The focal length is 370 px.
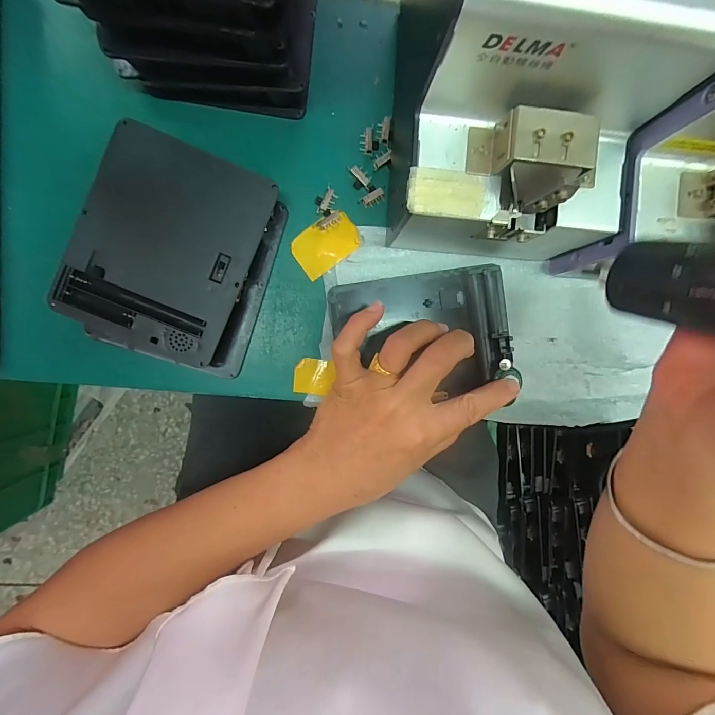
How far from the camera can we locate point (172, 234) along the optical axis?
0.245 metres

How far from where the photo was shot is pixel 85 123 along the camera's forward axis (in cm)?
29.4

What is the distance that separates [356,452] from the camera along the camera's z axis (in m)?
0.240

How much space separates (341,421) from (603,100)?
0.247 m

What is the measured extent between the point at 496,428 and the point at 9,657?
522 mm

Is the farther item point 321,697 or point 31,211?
point 31,211

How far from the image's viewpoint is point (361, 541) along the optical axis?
27.6 cm

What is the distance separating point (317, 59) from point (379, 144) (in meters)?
0.075

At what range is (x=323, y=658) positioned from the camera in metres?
0.167

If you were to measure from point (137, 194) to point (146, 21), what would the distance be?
91 mm

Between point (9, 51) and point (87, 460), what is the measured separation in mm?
969

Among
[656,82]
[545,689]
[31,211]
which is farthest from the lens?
[31,211]

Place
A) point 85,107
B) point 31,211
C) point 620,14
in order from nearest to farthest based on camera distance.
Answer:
point 620,14, point 31,211, point 85,107

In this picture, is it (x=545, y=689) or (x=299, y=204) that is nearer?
(x=545, y=689)

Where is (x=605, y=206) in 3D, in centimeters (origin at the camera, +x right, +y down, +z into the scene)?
(14.5, -8.9, 21.8)

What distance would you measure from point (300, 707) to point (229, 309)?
20.9 cm

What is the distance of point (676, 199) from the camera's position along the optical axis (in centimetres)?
21.5

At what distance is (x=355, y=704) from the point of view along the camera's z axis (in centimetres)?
14.9

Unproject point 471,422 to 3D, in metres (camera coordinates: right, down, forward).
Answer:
(0.075, 0.042, 0.244)

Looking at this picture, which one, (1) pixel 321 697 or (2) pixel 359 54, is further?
(2) pixel 359 54

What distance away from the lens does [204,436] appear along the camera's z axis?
46.7 centimetres

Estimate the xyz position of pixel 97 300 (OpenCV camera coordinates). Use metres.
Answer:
(-0.174, -0.038, 0.249)

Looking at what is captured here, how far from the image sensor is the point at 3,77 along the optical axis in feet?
0.810
